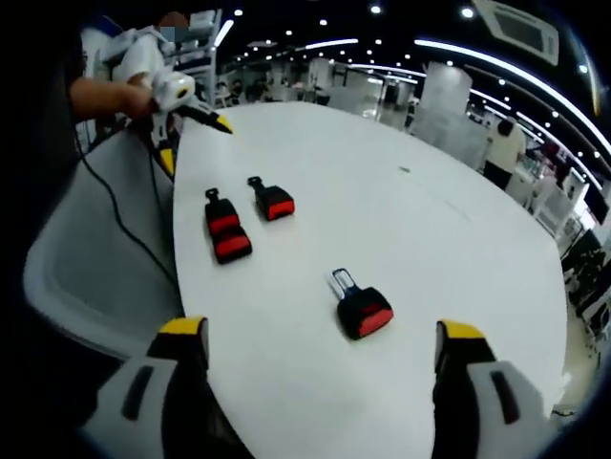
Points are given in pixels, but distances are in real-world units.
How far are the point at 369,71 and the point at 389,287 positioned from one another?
5.101 metres

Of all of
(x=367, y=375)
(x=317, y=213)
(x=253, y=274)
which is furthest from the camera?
(x=317, y=213)

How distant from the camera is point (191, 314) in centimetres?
19.4

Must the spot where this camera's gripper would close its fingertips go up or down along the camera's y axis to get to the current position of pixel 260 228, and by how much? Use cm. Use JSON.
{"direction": "up", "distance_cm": 7.2}

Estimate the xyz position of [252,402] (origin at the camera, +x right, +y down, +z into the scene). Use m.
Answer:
(-0.057, 0.159, 0.136)

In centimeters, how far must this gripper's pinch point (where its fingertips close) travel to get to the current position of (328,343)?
8.5

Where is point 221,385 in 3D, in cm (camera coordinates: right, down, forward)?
(-9.0, 14.9, 14.2)

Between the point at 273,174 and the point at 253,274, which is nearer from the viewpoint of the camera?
the point at 253,274

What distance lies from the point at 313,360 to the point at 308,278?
0.340 feet

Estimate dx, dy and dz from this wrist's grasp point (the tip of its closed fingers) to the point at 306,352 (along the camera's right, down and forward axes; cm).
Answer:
(-1.0, 5.9, 5.6)

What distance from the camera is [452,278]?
10.32 inches

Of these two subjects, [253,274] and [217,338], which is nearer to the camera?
[217,338]

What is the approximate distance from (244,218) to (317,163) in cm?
27.3

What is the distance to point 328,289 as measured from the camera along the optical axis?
241 millimetres

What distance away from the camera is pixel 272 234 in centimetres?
30.1

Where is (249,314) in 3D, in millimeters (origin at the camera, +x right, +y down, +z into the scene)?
(-70, 89, 207)

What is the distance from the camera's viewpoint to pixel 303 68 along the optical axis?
11.248ft

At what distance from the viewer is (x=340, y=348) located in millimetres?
187

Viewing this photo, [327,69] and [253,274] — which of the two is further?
[327,69]

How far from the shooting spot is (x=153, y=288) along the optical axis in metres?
0.187

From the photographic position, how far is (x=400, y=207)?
39.2 centimetres

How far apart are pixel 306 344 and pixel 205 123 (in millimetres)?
408

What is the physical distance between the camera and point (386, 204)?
0.392 metres

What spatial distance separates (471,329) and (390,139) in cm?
96.1

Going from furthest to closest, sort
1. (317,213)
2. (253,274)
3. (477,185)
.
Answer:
(477,185)
(317,213)
(253,274)

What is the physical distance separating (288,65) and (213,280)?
4.983m

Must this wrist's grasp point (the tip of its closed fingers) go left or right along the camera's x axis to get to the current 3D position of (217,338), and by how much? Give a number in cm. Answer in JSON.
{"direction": "left", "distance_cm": 10.7}
